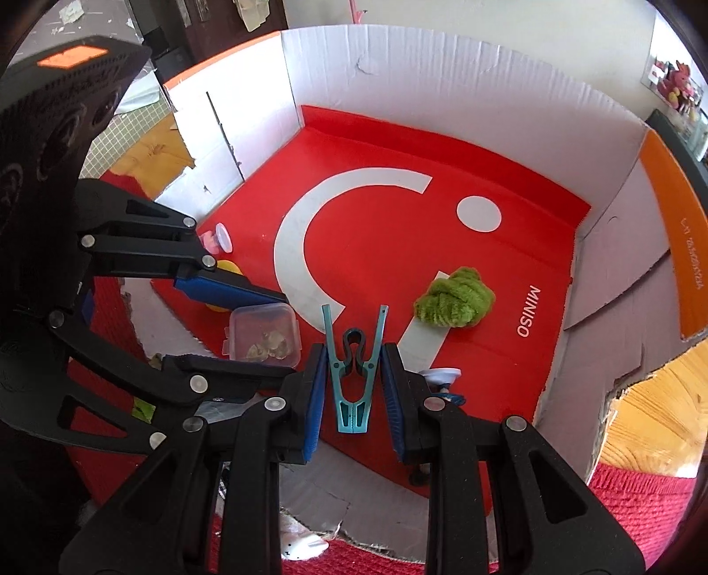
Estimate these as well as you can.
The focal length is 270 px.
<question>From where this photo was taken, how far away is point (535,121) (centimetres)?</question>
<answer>It's roughly 10.6 centimetres from the lens.</answer>
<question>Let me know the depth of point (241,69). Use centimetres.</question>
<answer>Around 13.5 centimetres.</answer>
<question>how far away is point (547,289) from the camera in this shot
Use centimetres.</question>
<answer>Looks like 12.7 centimetres.</answer>
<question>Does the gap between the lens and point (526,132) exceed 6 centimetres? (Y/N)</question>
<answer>Y</answer>
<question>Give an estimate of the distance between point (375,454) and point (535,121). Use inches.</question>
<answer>Straight line: 7.7 inches.</answer>
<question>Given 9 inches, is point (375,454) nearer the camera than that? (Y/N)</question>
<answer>Y</answer>
